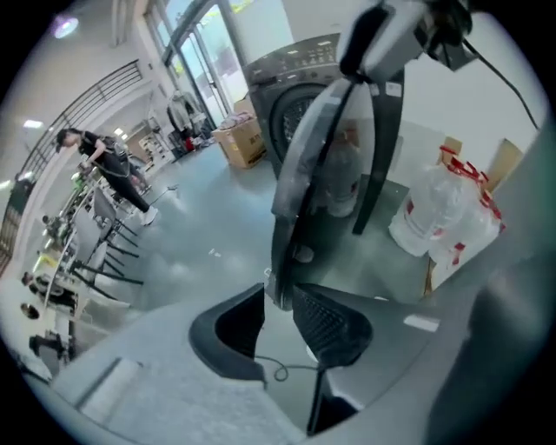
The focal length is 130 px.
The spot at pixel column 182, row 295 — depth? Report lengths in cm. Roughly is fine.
Around 69 cm.
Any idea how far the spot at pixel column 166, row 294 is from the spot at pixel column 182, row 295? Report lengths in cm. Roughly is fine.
Estimated: 17 cm.
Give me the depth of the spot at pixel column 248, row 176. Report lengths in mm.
Estimated at 1339 mm.
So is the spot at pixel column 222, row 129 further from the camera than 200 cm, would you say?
No.
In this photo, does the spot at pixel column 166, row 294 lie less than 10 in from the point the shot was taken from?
No.
